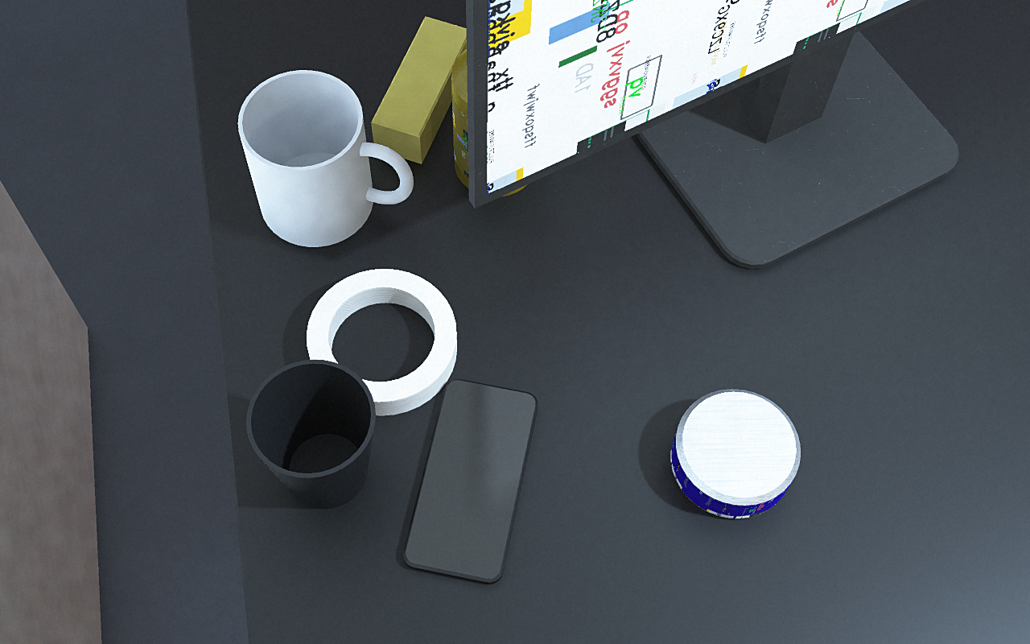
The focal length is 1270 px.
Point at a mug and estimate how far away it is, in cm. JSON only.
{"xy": [311, 136], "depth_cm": 97.8}
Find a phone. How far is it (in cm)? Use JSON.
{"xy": [471, 482], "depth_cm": 86.8}
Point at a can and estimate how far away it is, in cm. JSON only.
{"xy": [735, 453], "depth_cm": 85.3}
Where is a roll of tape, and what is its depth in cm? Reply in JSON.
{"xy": [397, 293], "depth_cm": 92.5}
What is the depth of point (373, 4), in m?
1.07
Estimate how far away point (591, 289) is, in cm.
95.0
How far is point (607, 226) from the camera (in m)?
0.98
